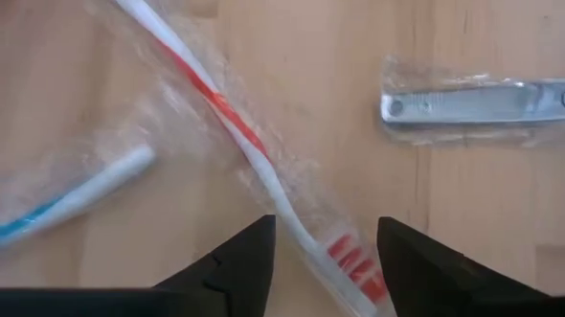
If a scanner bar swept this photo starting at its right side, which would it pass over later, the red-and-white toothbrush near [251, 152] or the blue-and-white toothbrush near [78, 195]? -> The blue-and-white toothbrush.
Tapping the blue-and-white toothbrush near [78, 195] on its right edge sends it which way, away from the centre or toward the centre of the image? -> Away from the centre.
